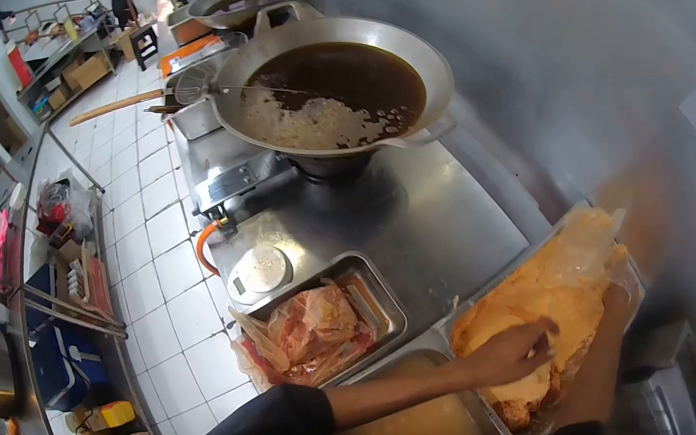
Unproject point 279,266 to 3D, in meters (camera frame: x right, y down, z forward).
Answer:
(-0.146, 0.103, 0.618)

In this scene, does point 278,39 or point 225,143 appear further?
point 225,143

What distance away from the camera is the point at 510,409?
1.300 ft

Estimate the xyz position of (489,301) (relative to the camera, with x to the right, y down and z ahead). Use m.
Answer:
(0.306, 0.183, 0.576)

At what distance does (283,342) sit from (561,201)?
80.9cm

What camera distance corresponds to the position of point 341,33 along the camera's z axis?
26.64 inches

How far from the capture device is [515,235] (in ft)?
2.265

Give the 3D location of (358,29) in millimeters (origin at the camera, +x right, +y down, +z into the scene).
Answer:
(17, -497, 672)

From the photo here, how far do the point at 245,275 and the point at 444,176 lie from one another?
56.3cm

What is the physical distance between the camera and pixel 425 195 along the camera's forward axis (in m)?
0.753

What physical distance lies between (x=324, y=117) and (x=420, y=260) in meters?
0.383

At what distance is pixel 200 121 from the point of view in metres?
0.771

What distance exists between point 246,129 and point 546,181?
2.574 feet

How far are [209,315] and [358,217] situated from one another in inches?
44.21

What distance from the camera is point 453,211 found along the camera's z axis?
2.386 feet

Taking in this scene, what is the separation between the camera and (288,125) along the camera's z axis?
0.551 metres

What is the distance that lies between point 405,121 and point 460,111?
39.7 cm

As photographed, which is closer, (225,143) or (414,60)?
(414,60)

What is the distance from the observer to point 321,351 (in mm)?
575

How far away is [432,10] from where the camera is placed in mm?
772
